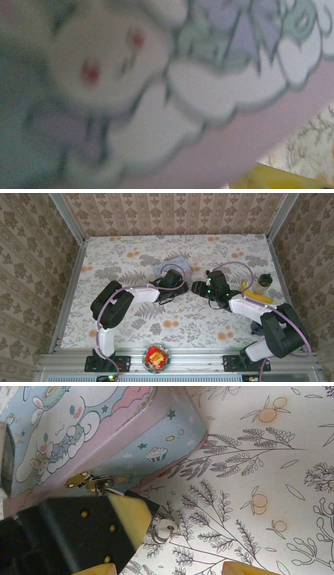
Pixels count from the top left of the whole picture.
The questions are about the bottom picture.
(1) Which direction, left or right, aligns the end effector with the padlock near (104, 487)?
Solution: Should be left.
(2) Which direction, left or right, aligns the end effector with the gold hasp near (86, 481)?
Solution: Should be left.
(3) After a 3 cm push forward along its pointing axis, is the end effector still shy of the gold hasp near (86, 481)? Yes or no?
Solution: Yes
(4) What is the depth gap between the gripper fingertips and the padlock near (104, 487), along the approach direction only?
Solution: Estimated 7.5 cm.
